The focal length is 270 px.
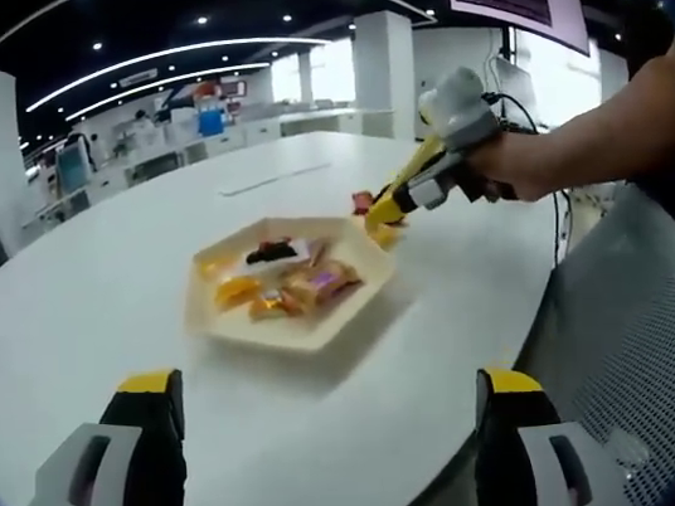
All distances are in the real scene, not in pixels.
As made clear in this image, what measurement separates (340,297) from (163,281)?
235 mm

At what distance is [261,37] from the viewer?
12.987 feet

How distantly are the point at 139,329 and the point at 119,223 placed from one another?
45.3 cm

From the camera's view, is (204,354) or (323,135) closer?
(204,354)

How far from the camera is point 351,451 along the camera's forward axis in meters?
0.134

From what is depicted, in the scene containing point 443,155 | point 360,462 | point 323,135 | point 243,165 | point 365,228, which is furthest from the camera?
point 323,135

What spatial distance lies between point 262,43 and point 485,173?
6.476 metres

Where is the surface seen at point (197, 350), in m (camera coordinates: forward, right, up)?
(0.204, -0.126, -0.087)

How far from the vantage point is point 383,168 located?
641 mm

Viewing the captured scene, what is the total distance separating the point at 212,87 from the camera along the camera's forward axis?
4766 mm

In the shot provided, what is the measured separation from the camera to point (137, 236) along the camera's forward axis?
1.379 ft

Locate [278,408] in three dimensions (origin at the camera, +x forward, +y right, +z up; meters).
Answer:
(0.162, -0.041, -0.109)

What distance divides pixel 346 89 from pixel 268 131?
3334 millimetres

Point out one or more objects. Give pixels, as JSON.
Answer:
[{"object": "perforated grey chair", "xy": [647, 329]}]

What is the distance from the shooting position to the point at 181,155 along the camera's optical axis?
2.692 meters

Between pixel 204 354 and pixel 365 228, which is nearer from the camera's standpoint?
pixel 204 354

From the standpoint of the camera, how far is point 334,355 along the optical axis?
201 mm

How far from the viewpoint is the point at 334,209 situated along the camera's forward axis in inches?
17.30
